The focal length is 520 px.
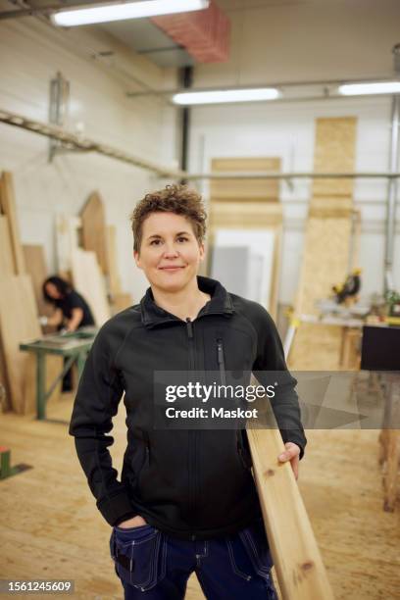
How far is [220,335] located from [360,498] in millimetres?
2399

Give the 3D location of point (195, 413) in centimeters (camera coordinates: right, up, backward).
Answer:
(-1, -27, -123)

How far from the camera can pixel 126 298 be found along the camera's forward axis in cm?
720

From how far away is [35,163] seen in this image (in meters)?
5.59

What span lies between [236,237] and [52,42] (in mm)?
3538

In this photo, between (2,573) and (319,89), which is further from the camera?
(319,89)

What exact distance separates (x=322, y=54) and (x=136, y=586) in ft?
25.2

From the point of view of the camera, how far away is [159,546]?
4.17ft

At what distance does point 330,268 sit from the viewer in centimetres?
739

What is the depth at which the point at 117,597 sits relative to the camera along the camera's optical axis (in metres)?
2.20

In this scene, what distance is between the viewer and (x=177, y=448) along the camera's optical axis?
4.03 feet

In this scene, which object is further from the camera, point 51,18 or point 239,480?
point 51,18

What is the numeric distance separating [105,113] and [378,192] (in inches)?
156

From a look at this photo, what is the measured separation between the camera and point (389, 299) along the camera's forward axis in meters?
5.39

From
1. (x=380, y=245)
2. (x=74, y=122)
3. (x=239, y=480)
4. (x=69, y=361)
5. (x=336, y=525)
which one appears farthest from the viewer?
(x=380, y=245)

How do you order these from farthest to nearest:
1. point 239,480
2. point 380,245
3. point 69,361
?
point 380,245, point 69,361, point 239,480

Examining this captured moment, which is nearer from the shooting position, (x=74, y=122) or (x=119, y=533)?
(x=119, y=533)

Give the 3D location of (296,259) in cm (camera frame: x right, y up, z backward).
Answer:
(145, 61, -784)

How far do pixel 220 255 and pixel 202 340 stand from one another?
6422mm

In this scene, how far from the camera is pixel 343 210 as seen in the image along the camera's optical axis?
24.6 feet

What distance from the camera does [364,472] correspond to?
142 inches

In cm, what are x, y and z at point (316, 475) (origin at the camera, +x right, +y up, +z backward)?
(78, -118, -351)

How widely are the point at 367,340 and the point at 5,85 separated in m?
4.79
